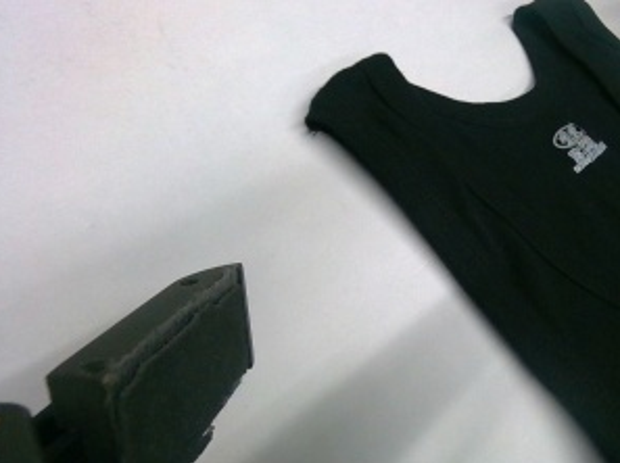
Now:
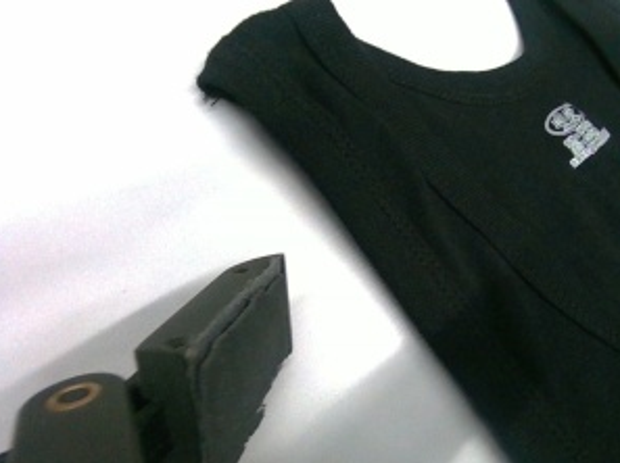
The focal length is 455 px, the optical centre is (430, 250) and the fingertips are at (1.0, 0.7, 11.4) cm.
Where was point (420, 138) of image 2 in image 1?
[459, 154]
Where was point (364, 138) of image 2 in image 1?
[419, 155]
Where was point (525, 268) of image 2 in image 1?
[539, 245]
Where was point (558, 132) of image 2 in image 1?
[563, 146]
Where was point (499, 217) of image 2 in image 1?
[519, 209]
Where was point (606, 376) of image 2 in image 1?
[601, 322]
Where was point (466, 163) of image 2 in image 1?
[493, 171]
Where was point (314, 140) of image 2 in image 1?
[384, 158]
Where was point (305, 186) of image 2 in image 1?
[378, 190]
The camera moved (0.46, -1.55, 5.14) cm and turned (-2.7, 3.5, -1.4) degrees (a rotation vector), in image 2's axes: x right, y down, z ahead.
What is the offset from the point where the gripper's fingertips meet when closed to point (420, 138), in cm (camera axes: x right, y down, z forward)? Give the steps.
Same point in image 1: (459, 154)
Lens distortion: small
Corrected for the turn = (459, 154) rotated by (2.7, -3.5, 1.4) degrees = (434, 132)
Shift in x = 434 − 420 = 14 px
Pixels from centre = 434 − 430 = 4 px
Depth = (focal length × move right − pixels from centre × move ahead) ÷ shift = (455 × 0.46 − 4 × 5.14) ÷ 14 = (209.3 − 20.56) ÷ 14 = 188.74 ÷ 14 = 13.5 cm
Right of the camera = (x − centre x) × depth ÷ focal length = (420 − 430) × 13.5 ÷ 455 = -0.3 cm
Down from the camera = (y − centre y) × depth ÷ focal length = (138 − 250) × 13.5 ÷ 455 = -3.3 cm
Offset = (right, down, depth) − fingertips = (-0.3, -3.3, 13.5) − (1.0, 0.7, 11.4) = (-1.3, -4.0, 2.1) cm
If I closed now, would that point be between the fingertips? no
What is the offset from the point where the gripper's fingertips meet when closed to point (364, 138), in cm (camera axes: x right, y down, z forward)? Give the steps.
Same point in image 1: (419, 155)
Lens distortion: small
Corrected for the turn = (419, 155) rotated by (2.7, -3.5, 1.4) degrees = (393, 131)
Shift in x = 393 − 364 = 29 px
Pixels from centre = 393 − 430 = -37 px
Depth = (focal length × move right − pixels from centre × move ahead) ÷ shift = (455 × 0.46 − (-37) × 5.14) ÷ 29 = (209.3 − (-190.18)) ÷ 29 = 399.48 ÷ 29 = 13.8 cm
Right of the camera = (x − centre x) × depth ÷ focal length = (364 − 430) × 13.8 ÷ 455 = -2.0 cm
Down from the camera = (y − centre y) × depth ÷ focal length = (138 − 250) × 13.8 ÷ 455 = -3.4 cm
Offset = (right, down, depth) − fingertips = (-2.0, -3.4, 13.8) − (1.0, 0.7, 11.4) = (-3.0, -4.1, 2.4) cm
If I closed now, would that point be between the fingertips? no
